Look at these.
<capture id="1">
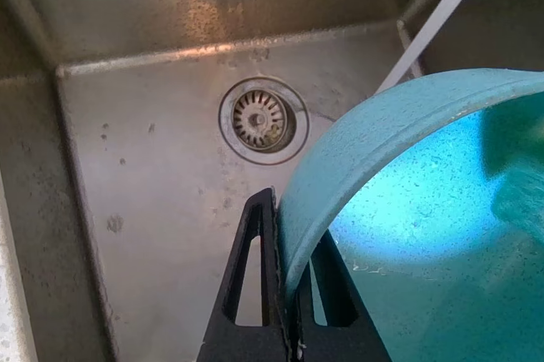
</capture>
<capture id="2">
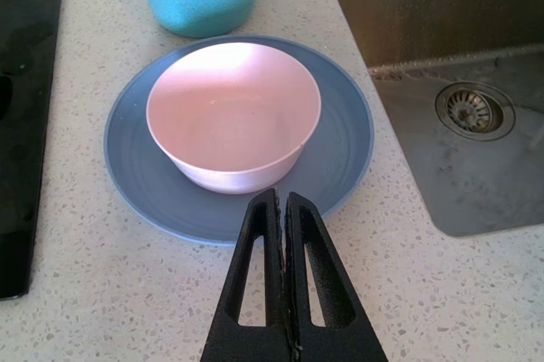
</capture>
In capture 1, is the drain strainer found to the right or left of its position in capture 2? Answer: left
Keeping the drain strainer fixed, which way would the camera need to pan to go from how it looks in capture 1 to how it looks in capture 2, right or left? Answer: left
